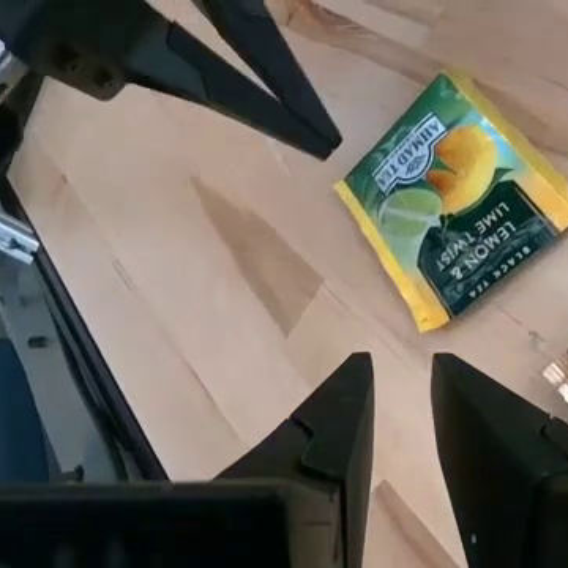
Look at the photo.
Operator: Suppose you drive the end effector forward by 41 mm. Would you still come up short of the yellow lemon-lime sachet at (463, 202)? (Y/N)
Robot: Y
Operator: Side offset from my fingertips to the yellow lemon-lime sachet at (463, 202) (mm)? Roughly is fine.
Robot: right by 23
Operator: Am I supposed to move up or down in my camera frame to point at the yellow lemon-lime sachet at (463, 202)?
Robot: up
